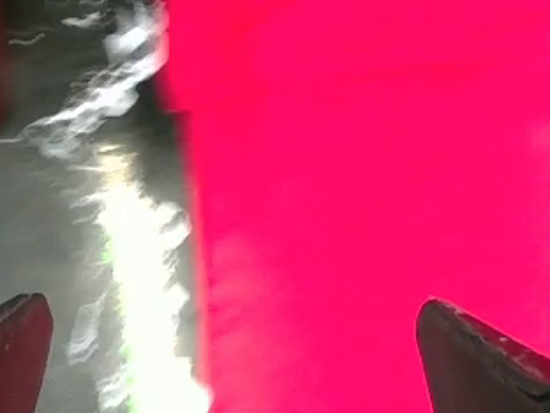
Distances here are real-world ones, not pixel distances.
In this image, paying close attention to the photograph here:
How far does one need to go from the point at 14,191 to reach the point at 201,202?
0.076 m

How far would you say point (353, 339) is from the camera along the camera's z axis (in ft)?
0.970

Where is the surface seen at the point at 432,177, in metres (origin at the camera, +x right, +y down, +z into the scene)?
(0.063, -0.012, 0.281)

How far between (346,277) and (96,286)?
105 millimetres

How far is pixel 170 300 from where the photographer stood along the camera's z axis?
28.8cm

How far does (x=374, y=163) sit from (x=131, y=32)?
10.8 centimetres

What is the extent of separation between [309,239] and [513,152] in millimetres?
89

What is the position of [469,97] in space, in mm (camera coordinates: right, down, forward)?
(76, -42, 275)

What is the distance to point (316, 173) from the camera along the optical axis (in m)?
0.278

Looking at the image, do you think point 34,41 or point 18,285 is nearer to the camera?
point 34,41

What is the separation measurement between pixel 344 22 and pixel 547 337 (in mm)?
160

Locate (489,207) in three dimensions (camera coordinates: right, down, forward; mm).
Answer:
(87, 1, 285)

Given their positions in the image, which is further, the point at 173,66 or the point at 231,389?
the point at 231,389

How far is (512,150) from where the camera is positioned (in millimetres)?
280

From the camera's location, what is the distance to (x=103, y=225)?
0.278m

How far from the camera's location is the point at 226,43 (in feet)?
0.869

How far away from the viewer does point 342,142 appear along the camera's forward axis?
0.906 ft

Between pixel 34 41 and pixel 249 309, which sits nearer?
pixel 34 41

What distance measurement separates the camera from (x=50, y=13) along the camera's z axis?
25.8 cm

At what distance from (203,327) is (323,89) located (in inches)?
4.35

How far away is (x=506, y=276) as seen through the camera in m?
0.292
